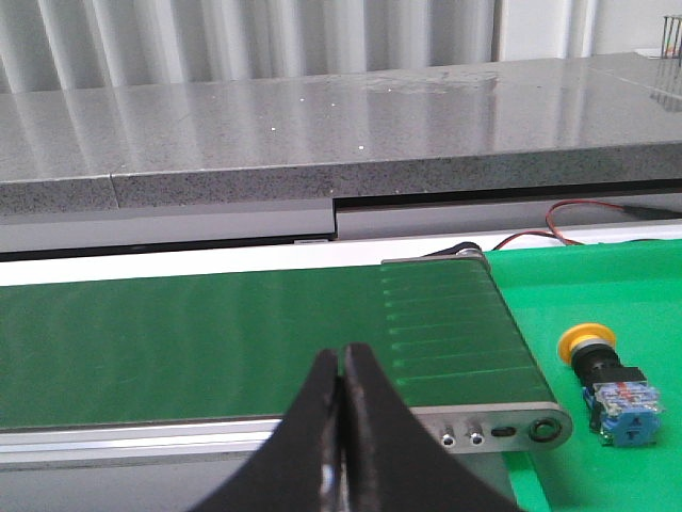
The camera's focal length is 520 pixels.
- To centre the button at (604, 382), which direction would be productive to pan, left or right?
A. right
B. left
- A.
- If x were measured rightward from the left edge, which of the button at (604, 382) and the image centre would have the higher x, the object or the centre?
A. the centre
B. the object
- B.
